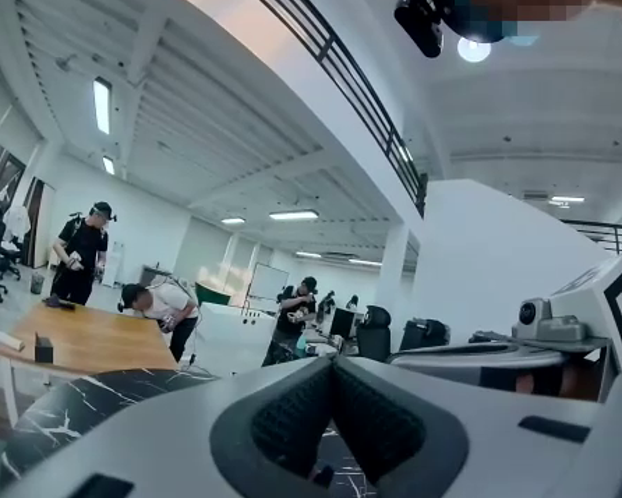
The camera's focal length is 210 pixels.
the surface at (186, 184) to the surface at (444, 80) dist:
5.9 meters
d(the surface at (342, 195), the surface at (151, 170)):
4.1 meters
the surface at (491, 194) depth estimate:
2.9 meters
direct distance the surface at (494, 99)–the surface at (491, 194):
2.3 meters
